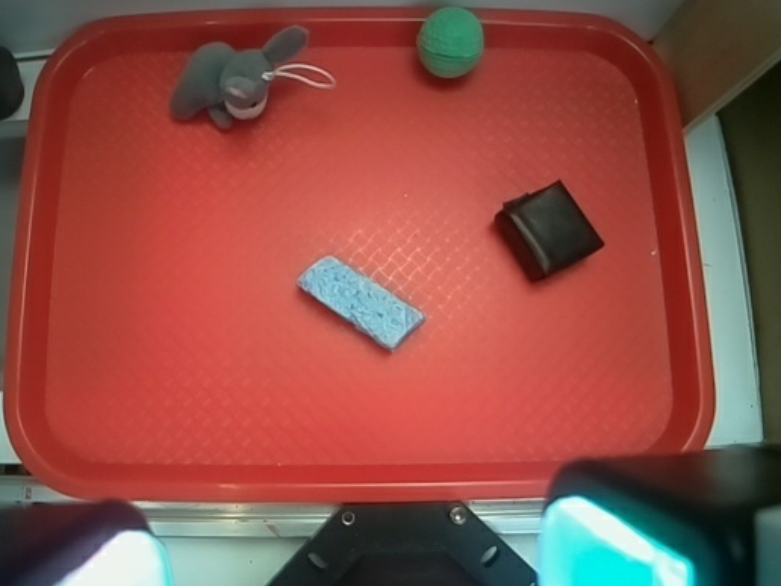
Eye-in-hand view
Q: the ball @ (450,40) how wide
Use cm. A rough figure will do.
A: 4 cm
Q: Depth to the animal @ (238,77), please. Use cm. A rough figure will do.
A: 28 cm
